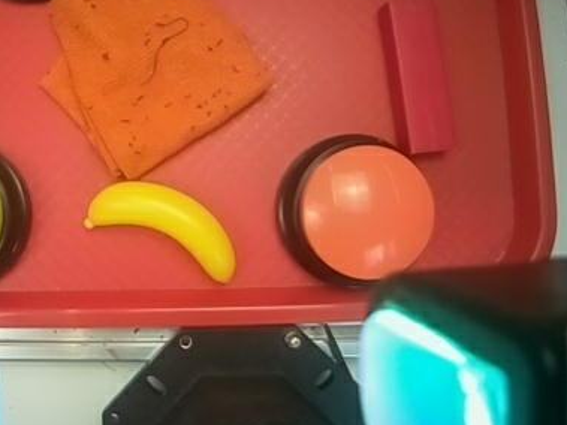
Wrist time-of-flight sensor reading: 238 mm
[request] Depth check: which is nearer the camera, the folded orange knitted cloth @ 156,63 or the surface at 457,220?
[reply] The folded orange knitted cloth @ 156,63
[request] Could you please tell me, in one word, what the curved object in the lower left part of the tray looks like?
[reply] Banana
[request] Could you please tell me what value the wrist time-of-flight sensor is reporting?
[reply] The wrist time-of-flight sensor is reporting 238 mm.
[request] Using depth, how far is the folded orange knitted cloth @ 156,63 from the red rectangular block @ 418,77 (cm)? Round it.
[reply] ~16 cm
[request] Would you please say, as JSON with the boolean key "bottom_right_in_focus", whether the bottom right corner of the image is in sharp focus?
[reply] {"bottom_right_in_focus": false}
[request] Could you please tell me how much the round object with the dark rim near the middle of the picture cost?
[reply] I'm sorry, but I can't tell its price from a photo.
